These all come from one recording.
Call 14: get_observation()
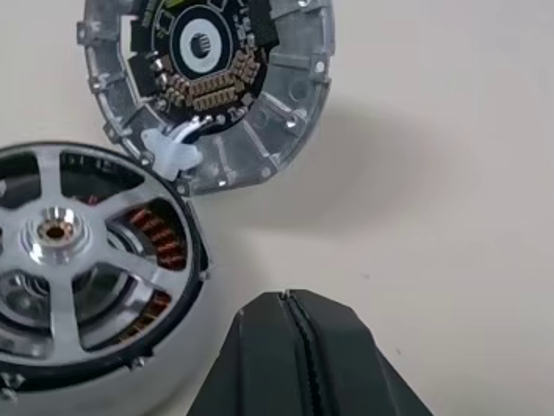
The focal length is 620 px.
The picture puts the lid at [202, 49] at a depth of 8 inches.
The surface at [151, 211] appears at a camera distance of 7 inches.
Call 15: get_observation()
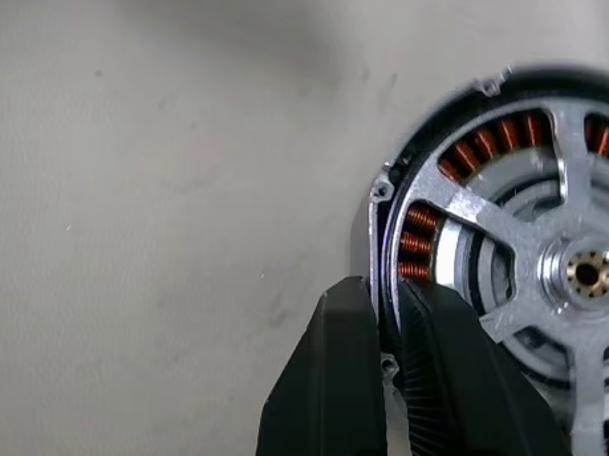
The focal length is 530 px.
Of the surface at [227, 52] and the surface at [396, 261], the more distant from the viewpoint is the surface at [227, 52].
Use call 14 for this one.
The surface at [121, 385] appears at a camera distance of 6 inches.
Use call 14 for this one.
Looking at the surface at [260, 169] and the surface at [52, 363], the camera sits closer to the surface at [52, 363].
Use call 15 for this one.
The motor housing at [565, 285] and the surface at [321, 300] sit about 2 inches from each other.
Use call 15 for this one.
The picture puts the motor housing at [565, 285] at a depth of 4 inches.
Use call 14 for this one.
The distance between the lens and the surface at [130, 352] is 6 inches.
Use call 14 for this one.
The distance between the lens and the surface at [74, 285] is 6 inches.
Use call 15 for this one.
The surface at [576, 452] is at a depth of 4 inches.
